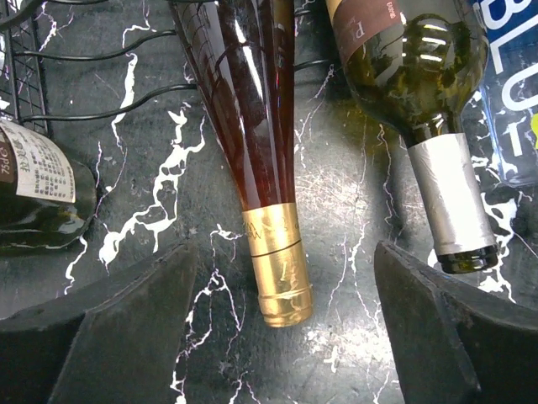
<question>To get the wine rack seen at [2, 87] out of the picture by the longest sideways route, do I slide it right or left?</question>
<answer>Right</answer>
<question>Is the part of the wine rack seen at [2, 87] lost if only the left half of the frame is kept?</question>
<answer>No</answer>
